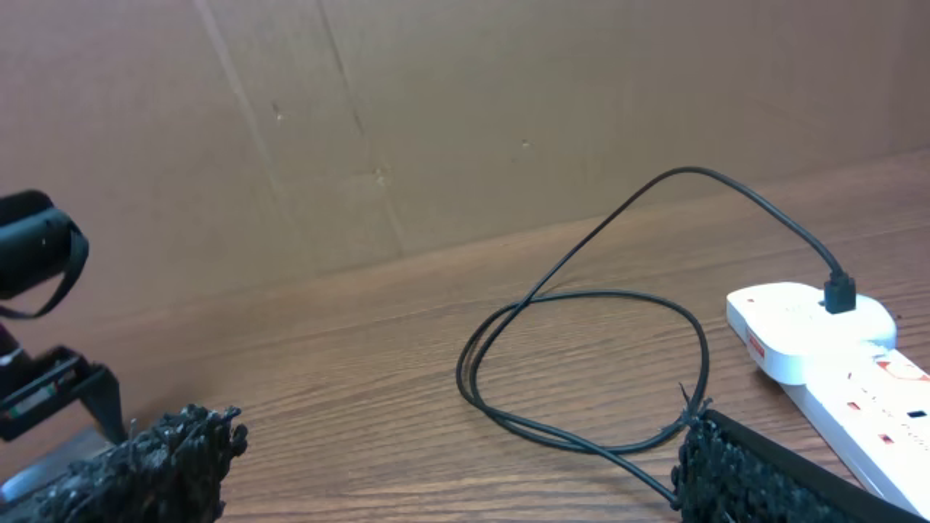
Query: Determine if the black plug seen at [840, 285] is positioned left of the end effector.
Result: no
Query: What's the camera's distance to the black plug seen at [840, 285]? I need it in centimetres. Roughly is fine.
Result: Somewhere near 26 cm.
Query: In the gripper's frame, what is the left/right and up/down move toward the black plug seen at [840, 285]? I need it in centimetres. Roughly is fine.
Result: Move the gripper 21 cm right and 5 cm down.
